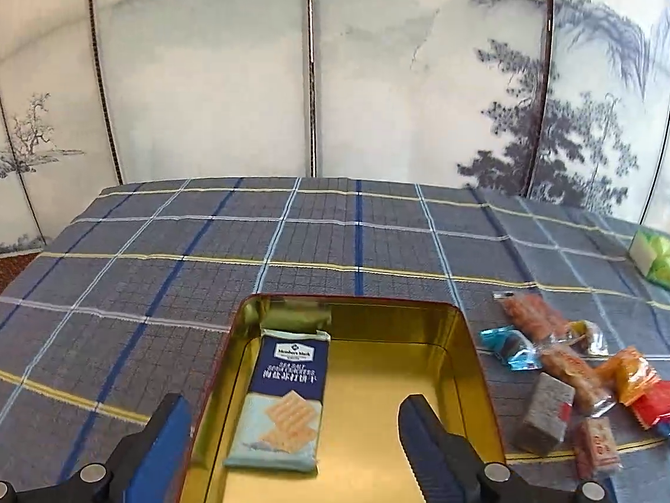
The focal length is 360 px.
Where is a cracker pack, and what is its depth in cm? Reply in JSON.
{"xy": [278, 424], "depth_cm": 23.5}
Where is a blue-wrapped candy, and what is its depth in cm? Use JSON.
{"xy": [511, 347], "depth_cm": 27.2}
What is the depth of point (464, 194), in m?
0.574
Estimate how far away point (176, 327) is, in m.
0.336
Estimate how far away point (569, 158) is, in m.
0.618
